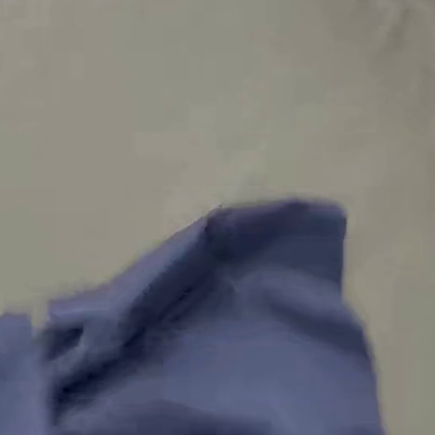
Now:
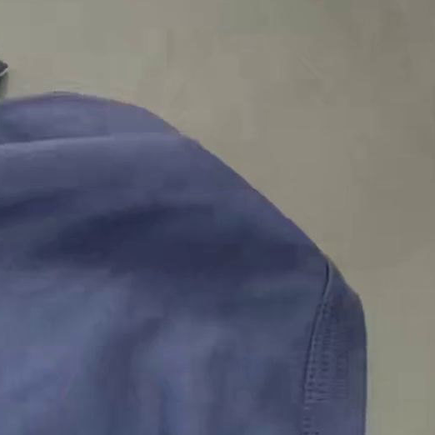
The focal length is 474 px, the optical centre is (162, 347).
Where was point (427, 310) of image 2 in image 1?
[390, 261]
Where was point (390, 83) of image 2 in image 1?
[406, 138]
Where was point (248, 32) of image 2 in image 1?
[321, 97]
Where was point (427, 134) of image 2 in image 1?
[420, 172]
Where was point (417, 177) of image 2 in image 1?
[404, 196]
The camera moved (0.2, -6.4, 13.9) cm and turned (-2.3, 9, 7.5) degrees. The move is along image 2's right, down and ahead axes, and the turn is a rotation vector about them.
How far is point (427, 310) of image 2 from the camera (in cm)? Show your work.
Match in image 1: (390, 261)
Lens distortion: too large to triangulate
Estimated depth ≈ 13.4 cm
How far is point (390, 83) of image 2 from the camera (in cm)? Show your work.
Match in image 1: (406, 138)
Lens distortion: too large to triangulate
Estimated depth ≈ 19.8 cm
